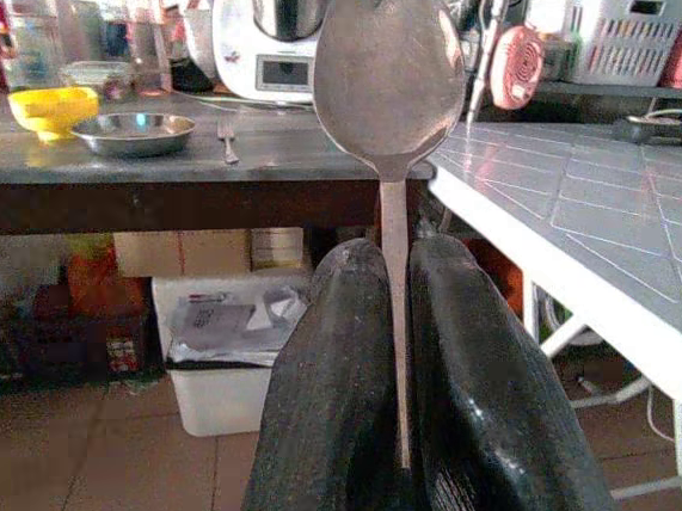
Calculate the distance from pixel x=270, y=118 to the spoon at x=387, y=61. Answer: roughly 804 millimetres
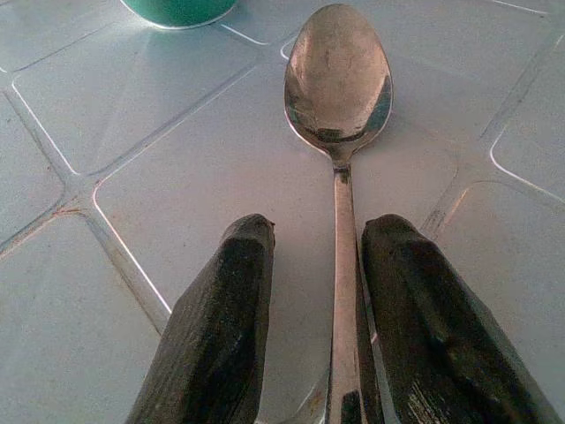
Calculate the distance from pixel x=355, y=303 to the metal spoon at x=337, y=79. Answer: roughly 84 millimetres
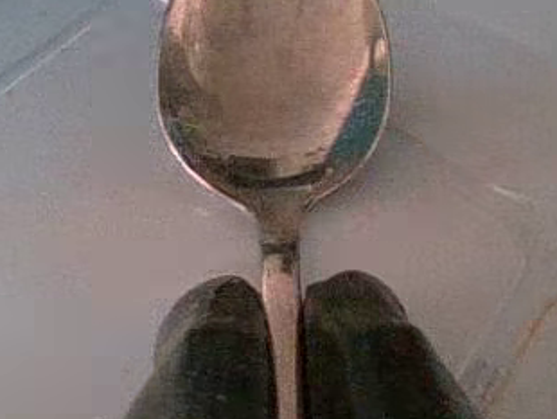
Calculate the distance from the metal spoon at x=274, y=45 to pixel x=40, y=173. Answer: roughly 46 millimetres
